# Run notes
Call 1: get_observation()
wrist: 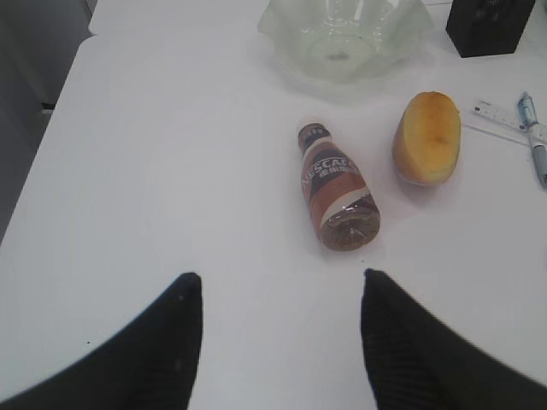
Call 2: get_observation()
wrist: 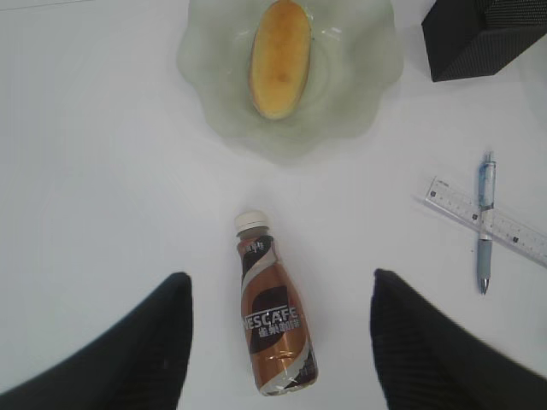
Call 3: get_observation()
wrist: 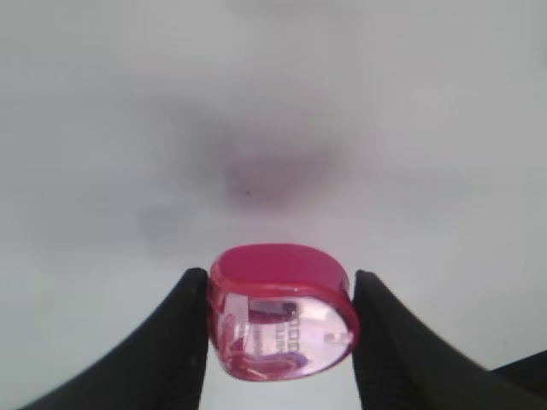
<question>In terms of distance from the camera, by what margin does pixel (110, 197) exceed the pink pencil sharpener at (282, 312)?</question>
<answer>3.0 cm</answer>
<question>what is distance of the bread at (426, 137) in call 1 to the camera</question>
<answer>39.5 cm</answer>
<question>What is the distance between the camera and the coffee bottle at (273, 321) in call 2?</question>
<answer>37.0 cm</answer>
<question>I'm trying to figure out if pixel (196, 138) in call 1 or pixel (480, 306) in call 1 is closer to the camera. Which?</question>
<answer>Pixel (480, 306) in call 1</answer>
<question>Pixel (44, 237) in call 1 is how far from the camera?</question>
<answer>42.8 cm</answer>
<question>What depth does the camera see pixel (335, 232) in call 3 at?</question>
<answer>14.1 cm</answer>
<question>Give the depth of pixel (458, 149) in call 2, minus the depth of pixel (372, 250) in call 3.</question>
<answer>31.1 cm</answer>
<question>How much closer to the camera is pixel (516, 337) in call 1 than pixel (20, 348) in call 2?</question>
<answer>7.8 cm</answer>
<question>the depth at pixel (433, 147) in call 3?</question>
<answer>12.6 cm</answer>
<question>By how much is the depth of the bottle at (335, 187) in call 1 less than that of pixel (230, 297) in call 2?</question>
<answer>6.2 cm</answer>
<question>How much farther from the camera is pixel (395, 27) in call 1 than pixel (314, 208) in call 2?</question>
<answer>14.0 cm</answer>
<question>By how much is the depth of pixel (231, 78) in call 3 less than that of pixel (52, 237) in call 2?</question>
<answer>32.3 cm</answer>
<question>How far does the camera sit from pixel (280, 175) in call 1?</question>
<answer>45.9 cm</answer>
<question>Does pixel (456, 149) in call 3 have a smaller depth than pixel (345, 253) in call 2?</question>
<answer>Yes</answer>
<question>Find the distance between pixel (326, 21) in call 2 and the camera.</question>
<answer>46.6 cm</answer>
